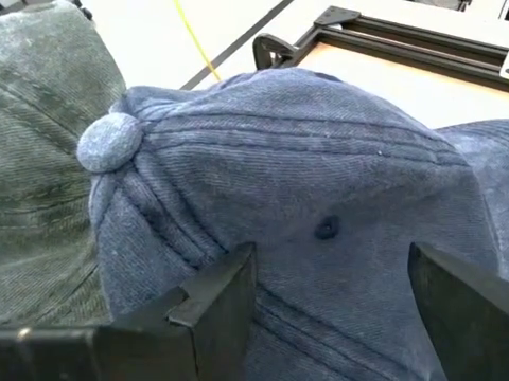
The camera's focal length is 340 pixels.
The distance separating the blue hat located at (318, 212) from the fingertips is 0.6 inches.
